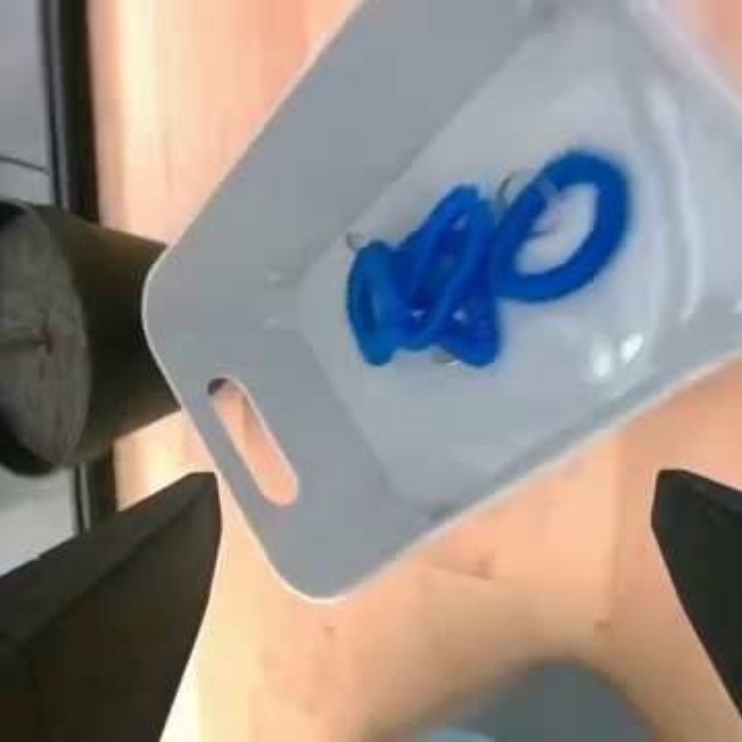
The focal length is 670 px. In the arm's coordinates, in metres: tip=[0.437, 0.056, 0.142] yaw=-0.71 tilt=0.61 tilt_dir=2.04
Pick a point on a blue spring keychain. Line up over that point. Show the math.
Blue spring keychain: pixel (425, 287)
Spot straight below the gripper: (628, 387)
Error right in the image: about -0.071 m
Error up in the image: about 0.035 m
Image right, in the arm's axes = (cos(yaw), sin(yaw)) = (cos(-0.71), sin(-0.71)) = (0.758, -0.652)
Image up, in the arm's axes = (-sin(yaw), cos(yaw)) = (0.652, 0.758)
Move = error right * image right + error up * image up = -0.071 * (0.758, -0.652) + 0.035 * (0.652, 0.758) = (-0.031, 0.073) m
New position = tip + move = (0.437, 0.056) + (-0.031, 0.073) = (0.406, 0.129) m
Length of the move = sqrt((-0.031)^2 + 0.073^2) = 0.079 m
Lined up to begin with (within 0.02 m)? 0.079 >= 0.02, so no
